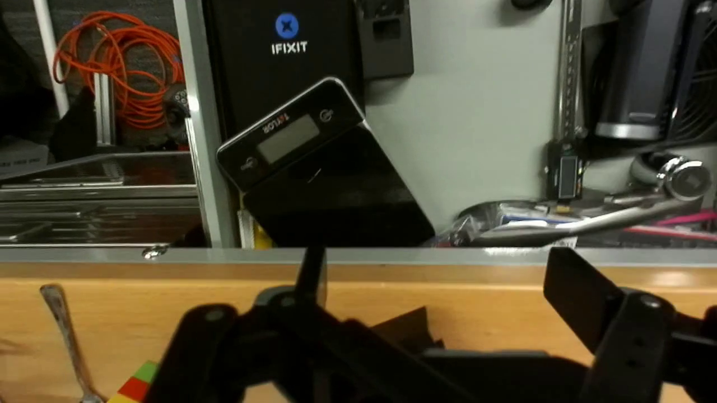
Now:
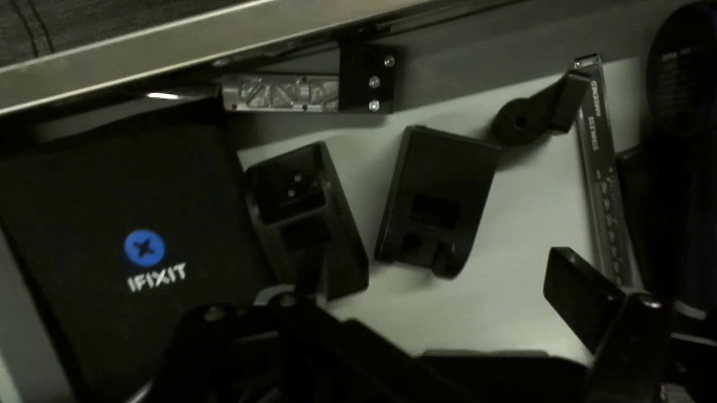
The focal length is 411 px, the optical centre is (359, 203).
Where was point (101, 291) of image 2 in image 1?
[254, 49]
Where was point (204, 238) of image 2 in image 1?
[323, 27]
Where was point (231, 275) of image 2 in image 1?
[333, 55]
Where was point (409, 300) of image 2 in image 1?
[434, 105]
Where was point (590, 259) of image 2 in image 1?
[554, 97]
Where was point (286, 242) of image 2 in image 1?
[374, 33]
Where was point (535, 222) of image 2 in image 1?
[525, 65]
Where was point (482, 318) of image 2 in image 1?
[477, 126]
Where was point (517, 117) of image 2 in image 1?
out of view
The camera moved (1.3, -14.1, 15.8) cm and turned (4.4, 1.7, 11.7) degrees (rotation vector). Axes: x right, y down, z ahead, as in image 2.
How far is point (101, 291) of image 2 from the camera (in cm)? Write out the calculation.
Same point in image 1: (254, 49)
Lens distortion: small
With the camera's turn undone = (254, 49) rotated by (-4.4, -1.7, -11.7) degrees = (218, 108)
Shift in y = 108 - 291 = -183 px
Pixels from centre = 108 - 203 = -95 px
Depth = (focal length * move down - pixels from centre * move ahead) / shift = (411 * (-14.1) - (-95) * 15.8) / (-183) = (-5795.1 - (-1501)) / (-183) = -4294.1 / (-183) = 23.5 cm
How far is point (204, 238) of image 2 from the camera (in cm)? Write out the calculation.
Same point in image 1: (323, 27)
Lens distortion: small
With the camera's turn undone = (323, 27) rotated by (-4.4, -1.7, -11.7) degrees = (281, 74)
Shift in y = 74 - 238 = -164 px
Pixels from centre = 74 - 203 = -129 px
Depth = (focal length * move down - pixels from centre * move ahead) / shift = (411 * (-14.1) - (-129) * 15.8) / (-164) = (-5795.1 - (-2038.2)) / (-164) = -3756.9 / (-164) = 22.9 cm
